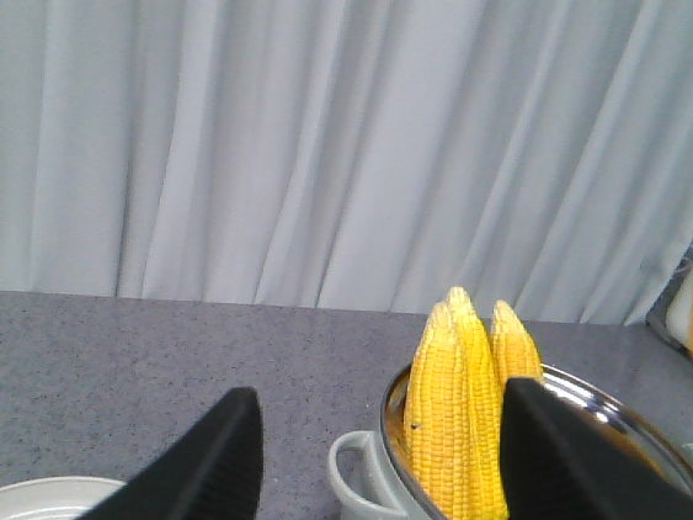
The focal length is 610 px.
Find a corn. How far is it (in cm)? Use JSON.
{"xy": [436, 403], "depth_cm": 41.9}
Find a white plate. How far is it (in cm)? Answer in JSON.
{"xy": [40, 505], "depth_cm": 42.5}
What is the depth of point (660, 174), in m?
0.886
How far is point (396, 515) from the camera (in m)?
0.358
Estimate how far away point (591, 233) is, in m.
0.932
